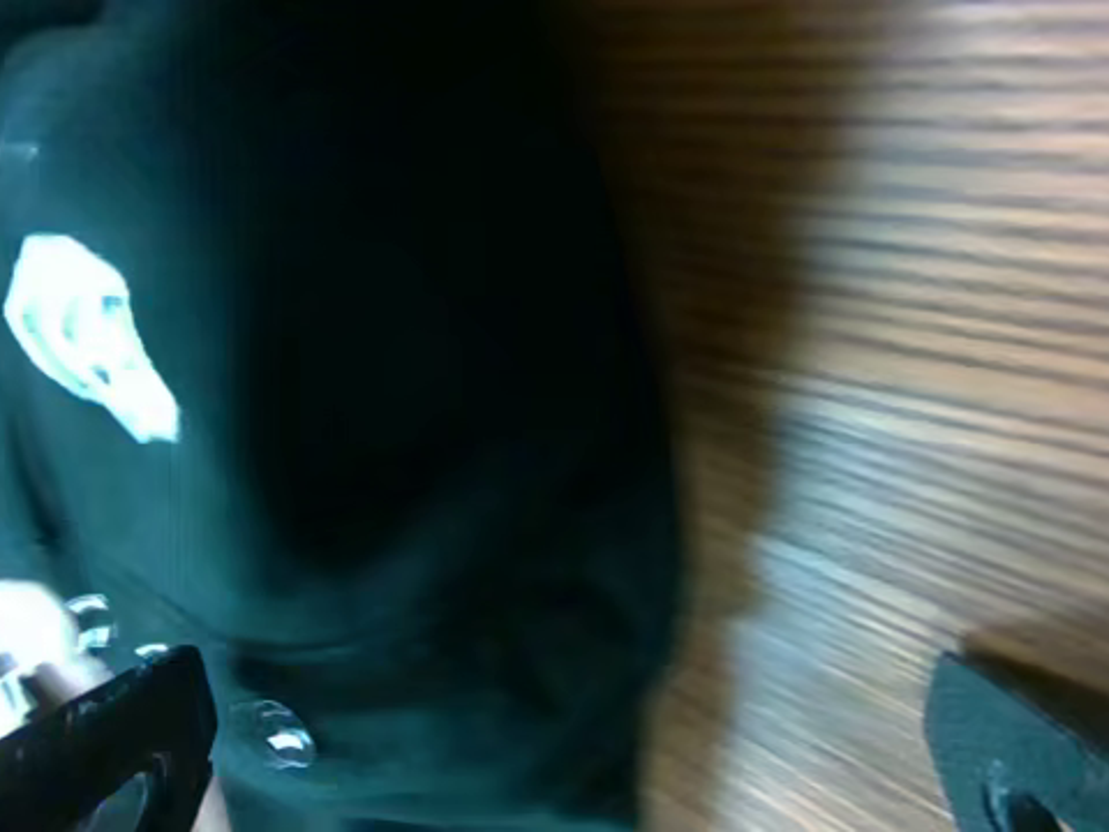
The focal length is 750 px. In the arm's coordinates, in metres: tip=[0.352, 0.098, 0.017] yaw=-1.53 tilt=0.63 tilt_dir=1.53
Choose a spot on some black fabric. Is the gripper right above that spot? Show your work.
Black fabric: pixel (393, 535)
Going straight down, the gripper lands at: (670, 609)
Gap right in the picture: about -0.017 m
Gap up in the picture: about 0.024 m
Picture right, in the arm's axes = (cos(yaw), sin(yaw)) = (cos(-1.53), sin(-1.53)) = (0.041, -0.999)
Picture up, in the arm's axes = (-sin(yaw), cos(yaw)) = (0.999, 0.041)
Move = gap right * picture right + gap up * picture up = -0.017 * (0.041, -0.999) + 0.024 * (0.999, 0.041) = (0.023, 0.018) m
Goal = tip + move = (0.352, 0.098) + (0.023, 0.018) = (0.375, 0.116) m
Length of the move = sqrt(0.023^2 + 0.018^2) = 0.029 m
Lined up (within 0.02 m)? 0.029 >= 0.02, so no
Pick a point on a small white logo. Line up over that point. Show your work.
Small white logo: pixel (70, 315)
Going straight down, the gripper lands at: (670, 609)
Gap right in the picture: about -0.046 m
Gap up in the picture: about 0.048 m
Picture right, in the arm's axes = (cos(yaw), sin(yaw)) = (cos(-1.53), sin(-1.53)) = (0.041, -0.999)
Picture up, in the arm's axes = (-sin(yaw), cos(yaw)) = (0.999, 0.041)
Move = gap right * picture right + gap up * picture up = -0.046 * (0.041, -0.999) + 0.048 * (0.999, 0.041) = (0.046, 0.048) m
Goal = tip + move = (0.352, 0.098) + (0.046, 0.048) = (0.398, 0.146) m
Length of the move = sqrt(0.046^2 + 0.048^2) = 0.066 m
Lined up before moving (within 0.02 m)? 0.066 >= 0.02, so no
